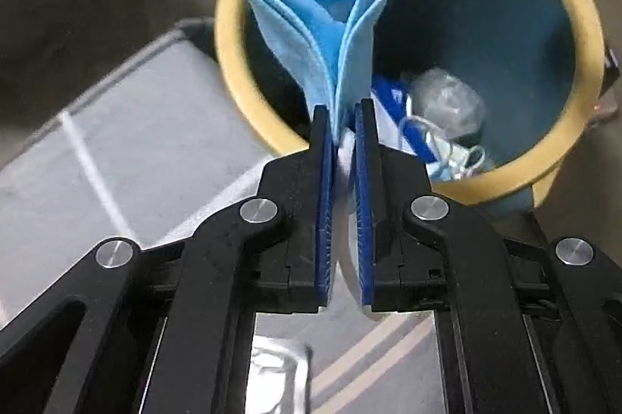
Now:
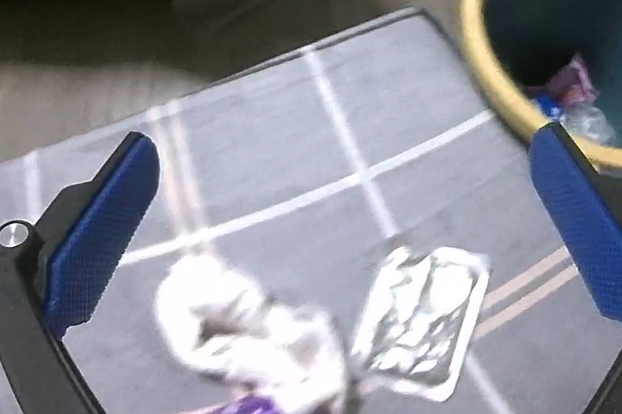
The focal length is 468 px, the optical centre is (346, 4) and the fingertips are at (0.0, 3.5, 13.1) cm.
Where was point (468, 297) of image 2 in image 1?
[289, 388]
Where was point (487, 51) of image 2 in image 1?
[245, 79]
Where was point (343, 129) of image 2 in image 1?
[112, 207]
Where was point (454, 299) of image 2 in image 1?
[272, 396]
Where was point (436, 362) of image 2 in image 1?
out of view
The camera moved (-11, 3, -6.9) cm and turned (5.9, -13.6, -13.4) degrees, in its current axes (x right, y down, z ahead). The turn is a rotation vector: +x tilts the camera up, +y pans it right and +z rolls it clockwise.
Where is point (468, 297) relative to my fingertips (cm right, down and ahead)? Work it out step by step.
Match in image 1: (289, 388)
Lens distortion: too large to triangulate
Depth by eye ≈ 23.4 cm
Right of the camera ≈ 7.4 cm
Down from the camera ≈ 17.6 cm
From the fingertips = (right, down, depth) − fingertips = (7.4, 17.6, 23.4) − (0.0, 3.5, 13.1) = (7.4, 14.1, 10.3) cm
Is that point where the fingertips would close? no
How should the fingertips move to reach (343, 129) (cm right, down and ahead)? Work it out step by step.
Match in image 1: (112, 207)
Lens distortion: too large to triangulate
Depth by eye ≈ 32.7 cm
Right of the camera ≈ -0.2 cm
Down from the camera ≈ 9.0 cm
From the fingertips = (right, down, depth) − fingertips = (-0.2, 9.0, 32.7) − (0.0, 3.5, 13.1) = (-0.2, 5.5, 19.6) cm
Is that point where the fingertips would close? no
